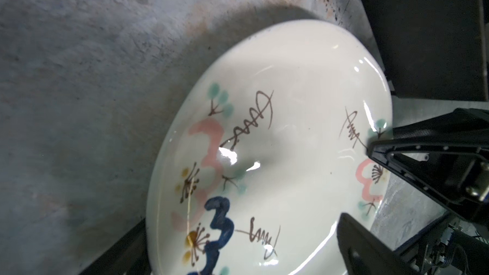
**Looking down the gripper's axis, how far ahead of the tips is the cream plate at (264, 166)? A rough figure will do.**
34 mm

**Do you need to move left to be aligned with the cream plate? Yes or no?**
No

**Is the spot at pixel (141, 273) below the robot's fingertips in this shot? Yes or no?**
Yes

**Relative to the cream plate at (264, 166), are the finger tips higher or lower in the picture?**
Lower

